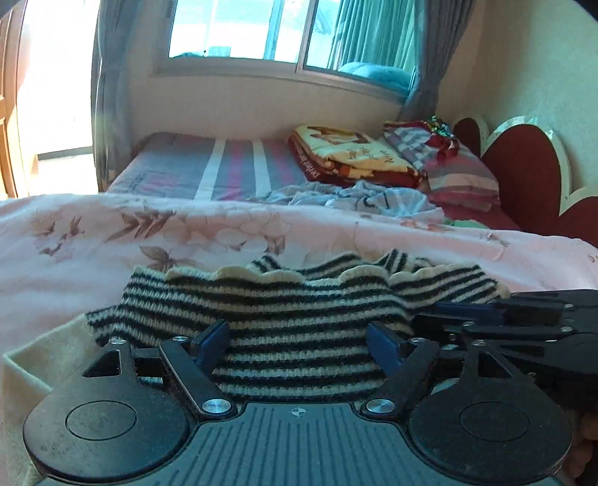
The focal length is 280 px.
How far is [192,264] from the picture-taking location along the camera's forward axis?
19.9 centimetres

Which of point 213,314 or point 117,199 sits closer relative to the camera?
point 213,314

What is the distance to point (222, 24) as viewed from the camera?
3.890 ft

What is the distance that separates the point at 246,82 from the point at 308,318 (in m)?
1.575

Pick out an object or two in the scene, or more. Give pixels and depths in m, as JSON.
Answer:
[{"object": "striped mattress", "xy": [232, 168], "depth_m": 1.086}, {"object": "red headboard", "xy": [531, 176], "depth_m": 1.054}, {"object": "pink floral bedspread", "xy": [150, 232], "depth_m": 0.213}, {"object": "folded yellow-red blanket", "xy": [351, 157], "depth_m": 1.085}, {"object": "small black-and-cream striped knit garment", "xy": [299, 318], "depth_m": 0.161}, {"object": "crumpled blue cloth", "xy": [355, 198], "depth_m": 0.811}]

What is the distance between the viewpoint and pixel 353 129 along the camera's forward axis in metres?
1.585

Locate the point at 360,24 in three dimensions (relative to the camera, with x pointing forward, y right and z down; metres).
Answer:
(2.164, 0.653, -2.517)

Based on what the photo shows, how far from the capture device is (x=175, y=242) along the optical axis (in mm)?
212

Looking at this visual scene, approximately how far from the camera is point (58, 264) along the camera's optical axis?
16.6 cm

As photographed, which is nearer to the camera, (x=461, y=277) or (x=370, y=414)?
(x=370, y=414)

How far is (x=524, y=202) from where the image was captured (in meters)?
1.113

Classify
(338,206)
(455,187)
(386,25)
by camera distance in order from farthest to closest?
(386,25)
(455,187)
(338,206)

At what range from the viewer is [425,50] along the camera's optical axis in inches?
48.80

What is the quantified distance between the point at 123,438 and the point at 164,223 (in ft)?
0.679

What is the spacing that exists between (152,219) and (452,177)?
1.223m

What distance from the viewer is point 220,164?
1.112 metres

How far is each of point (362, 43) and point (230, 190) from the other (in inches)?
104.80

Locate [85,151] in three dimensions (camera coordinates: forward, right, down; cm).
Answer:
(180.4, -190.1, -95.4)
